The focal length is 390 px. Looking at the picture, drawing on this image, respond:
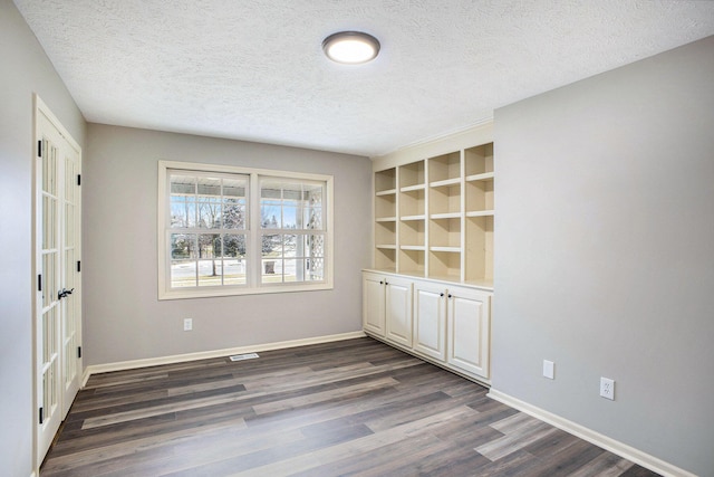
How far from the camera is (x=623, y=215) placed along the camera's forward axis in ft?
7.88

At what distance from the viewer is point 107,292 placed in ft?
12.3

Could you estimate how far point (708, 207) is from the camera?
2.05 m

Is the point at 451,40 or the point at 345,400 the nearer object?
the point at 451,40

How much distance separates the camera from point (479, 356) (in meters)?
3.43

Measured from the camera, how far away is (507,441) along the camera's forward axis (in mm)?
2521

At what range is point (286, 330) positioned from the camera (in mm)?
4598

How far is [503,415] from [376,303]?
87.7 inches

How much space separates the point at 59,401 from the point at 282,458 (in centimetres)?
161

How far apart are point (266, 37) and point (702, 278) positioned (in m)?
2.66

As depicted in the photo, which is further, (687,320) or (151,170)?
(151,170)

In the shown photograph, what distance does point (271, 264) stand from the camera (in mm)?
4641

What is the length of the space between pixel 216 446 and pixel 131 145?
116 inches

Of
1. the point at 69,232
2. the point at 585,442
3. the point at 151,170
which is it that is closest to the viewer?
the point at 585,442

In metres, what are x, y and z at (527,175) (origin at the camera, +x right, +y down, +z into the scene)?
(1.30, -0.48, 2.96)

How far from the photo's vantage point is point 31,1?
1.76m

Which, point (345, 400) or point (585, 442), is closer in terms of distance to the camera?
point (585, 442)

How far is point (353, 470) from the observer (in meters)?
2.20

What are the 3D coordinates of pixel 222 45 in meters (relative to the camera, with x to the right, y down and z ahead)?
(-0.75, -1.08, 2.17)

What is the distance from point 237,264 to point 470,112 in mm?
2924

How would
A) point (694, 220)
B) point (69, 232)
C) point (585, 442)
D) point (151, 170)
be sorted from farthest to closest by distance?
point (151, 170) → point (69, 232) → point (585, 442) → point (694, 220)

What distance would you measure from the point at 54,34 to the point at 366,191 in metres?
3.61

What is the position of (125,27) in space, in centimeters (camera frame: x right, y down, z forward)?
(-118, -108, 199)
